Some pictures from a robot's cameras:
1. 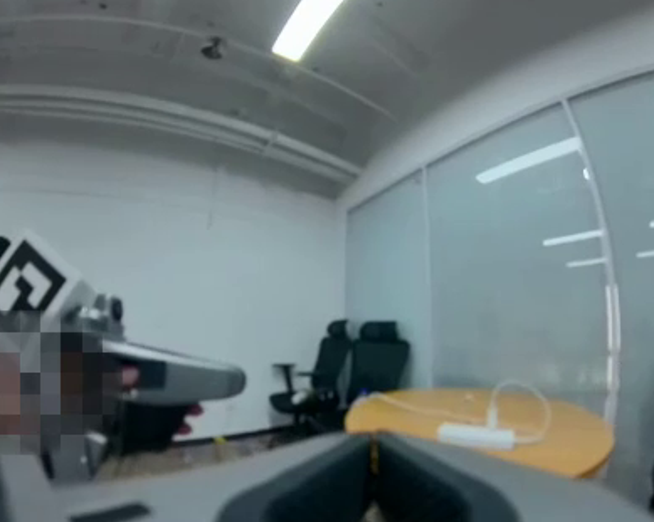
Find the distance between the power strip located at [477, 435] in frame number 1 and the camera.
approximately 0.51 metres

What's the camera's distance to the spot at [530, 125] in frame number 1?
approximately 1.17 metres

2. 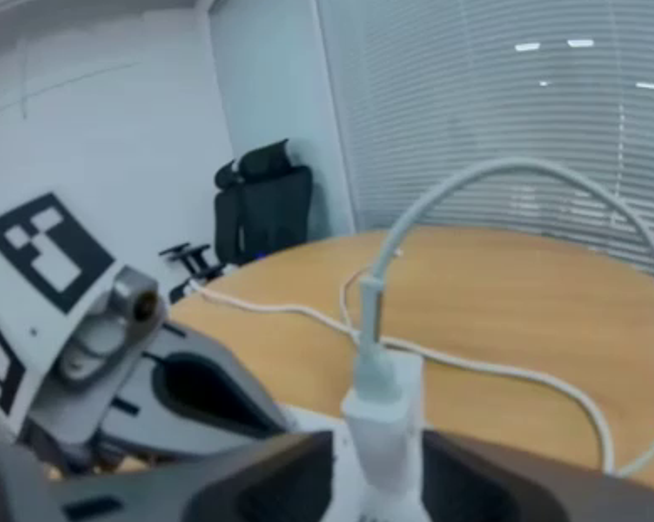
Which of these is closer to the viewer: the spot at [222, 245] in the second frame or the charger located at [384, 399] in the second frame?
the charger located at [384, 399] in the second frame

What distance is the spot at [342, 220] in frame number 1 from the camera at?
approximately 2.84 metres

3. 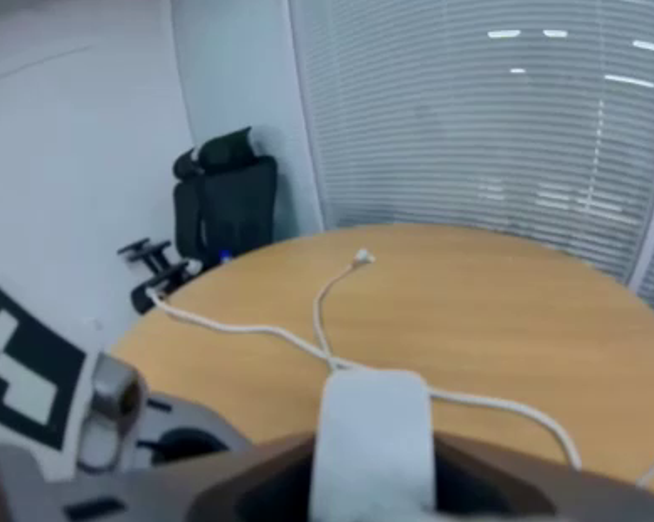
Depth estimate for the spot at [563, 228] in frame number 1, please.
approximately 0.94 metres

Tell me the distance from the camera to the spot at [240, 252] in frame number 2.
approximately 1.67 metres

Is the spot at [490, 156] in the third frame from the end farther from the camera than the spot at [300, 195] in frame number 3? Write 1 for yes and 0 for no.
1

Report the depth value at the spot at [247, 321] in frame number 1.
approximately 2.28 metres

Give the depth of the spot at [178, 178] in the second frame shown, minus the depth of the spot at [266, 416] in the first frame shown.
-0.36 metres

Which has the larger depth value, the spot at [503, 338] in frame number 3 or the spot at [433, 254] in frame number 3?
the spot at [433, 254] in frame number 3

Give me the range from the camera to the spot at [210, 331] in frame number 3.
approximately 0.40 metres

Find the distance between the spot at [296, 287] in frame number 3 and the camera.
approximately 0.48 metres

